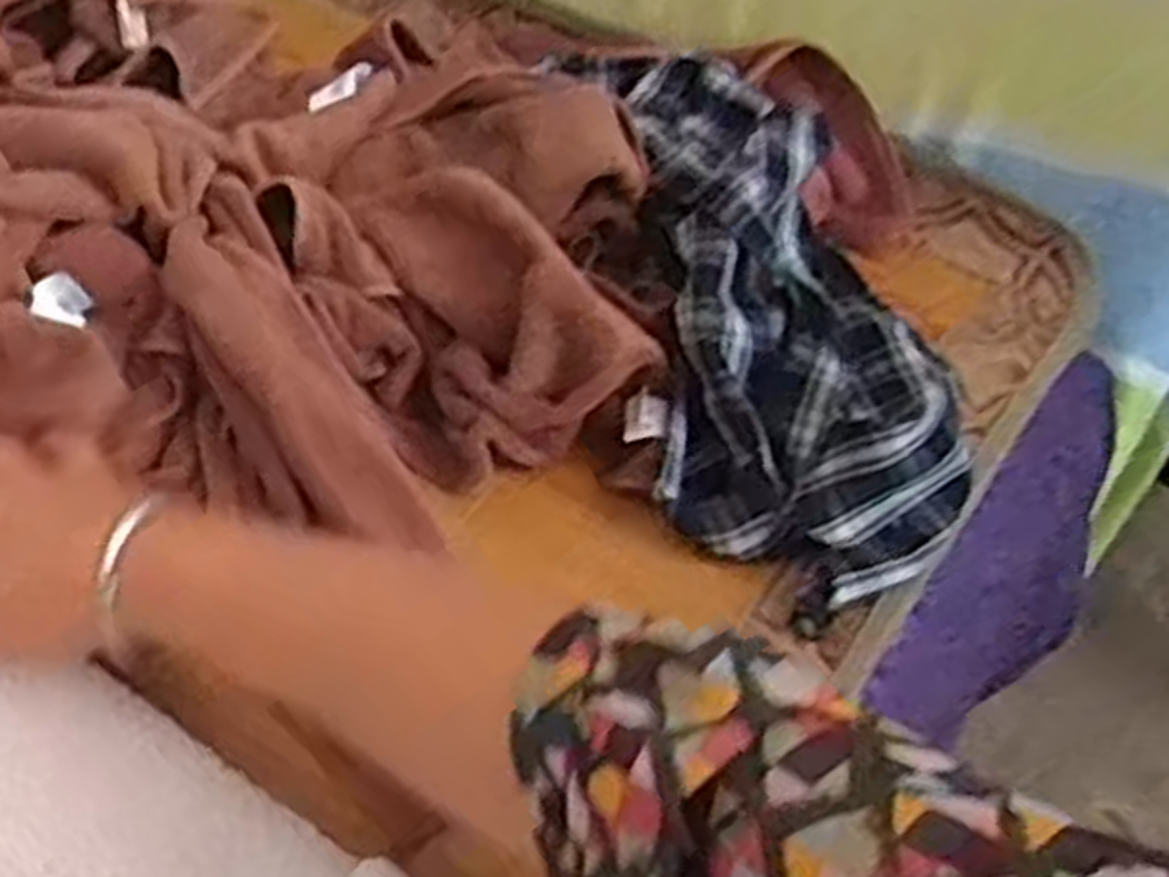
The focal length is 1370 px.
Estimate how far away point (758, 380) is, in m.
0.595
